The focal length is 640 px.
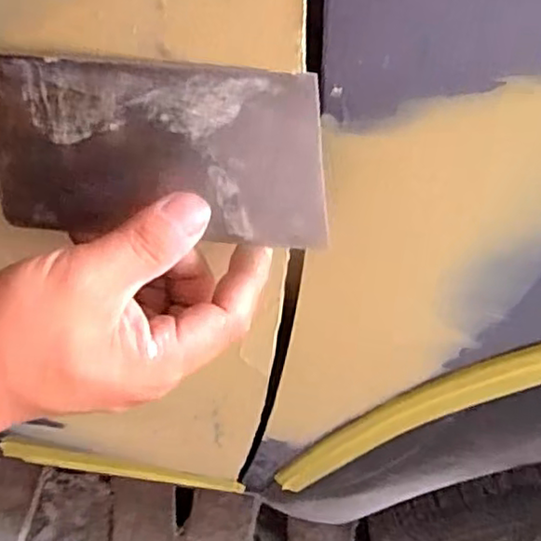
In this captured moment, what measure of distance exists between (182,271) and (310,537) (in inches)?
36.22

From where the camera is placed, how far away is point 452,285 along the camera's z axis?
1.037ft

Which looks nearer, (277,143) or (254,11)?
(254,11)

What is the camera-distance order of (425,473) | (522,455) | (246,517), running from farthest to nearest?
(246,517), (425,473), (522,455)

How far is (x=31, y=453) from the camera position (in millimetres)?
647

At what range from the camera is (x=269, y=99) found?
0.233 m

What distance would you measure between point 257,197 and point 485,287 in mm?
126

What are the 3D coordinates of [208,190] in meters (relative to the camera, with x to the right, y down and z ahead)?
(-0.025, -0.032, 0.255)

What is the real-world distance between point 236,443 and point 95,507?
67.2 cm

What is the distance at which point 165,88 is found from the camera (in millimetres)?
232

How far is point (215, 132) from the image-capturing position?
24.0cm

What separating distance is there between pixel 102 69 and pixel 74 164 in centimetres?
4.2

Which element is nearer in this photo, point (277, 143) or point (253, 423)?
point (277, 143)

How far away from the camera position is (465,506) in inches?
23.17

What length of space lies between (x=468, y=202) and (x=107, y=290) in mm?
152

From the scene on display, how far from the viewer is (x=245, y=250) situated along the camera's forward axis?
26.5 centimetres

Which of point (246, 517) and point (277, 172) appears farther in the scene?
point (246, 517)

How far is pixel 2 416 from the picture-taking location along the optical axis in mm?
228

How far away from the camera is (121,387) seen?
23.3 cm

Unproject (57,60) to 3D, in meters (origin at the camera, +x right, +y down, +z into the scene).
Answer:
(-0.078, -0.077, 0.230)

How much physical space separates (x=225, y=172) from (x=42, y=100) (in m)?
0.074

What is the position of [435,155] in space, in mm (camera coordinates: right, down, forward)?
(65, -45, 251)

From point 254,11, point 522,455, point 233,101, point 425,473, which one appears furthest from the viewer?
point 425,473
